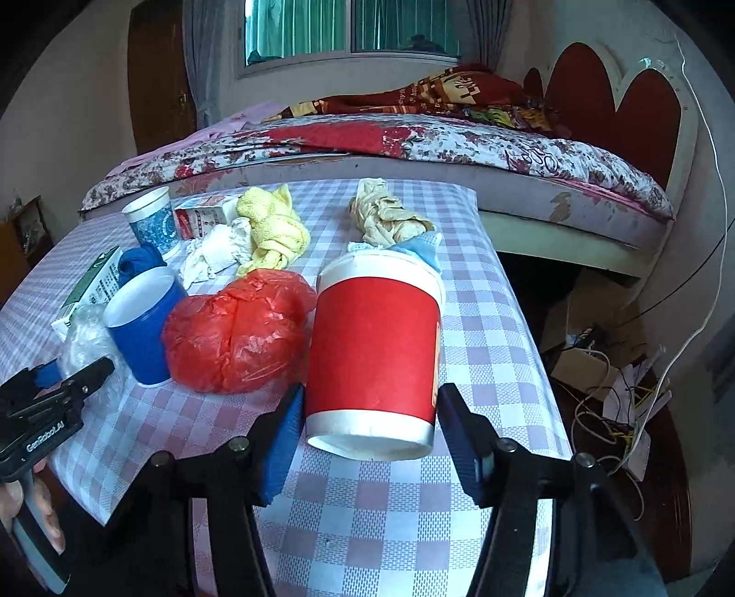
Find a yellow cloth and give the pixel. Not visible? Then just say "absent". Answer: (x=274, y=229)
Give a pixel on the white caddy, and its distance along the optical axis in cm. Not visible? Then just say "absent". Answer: absent
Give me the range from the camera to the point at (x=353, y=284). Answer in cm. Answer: It's about 11.7 cm away.
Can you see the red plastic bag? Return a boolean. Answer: true
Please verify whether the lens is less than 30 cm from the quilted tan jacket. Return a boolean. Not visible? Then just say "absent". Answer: absent
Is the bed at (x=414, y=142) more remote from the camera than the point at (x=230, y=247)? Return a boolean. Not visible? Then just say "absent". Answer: true
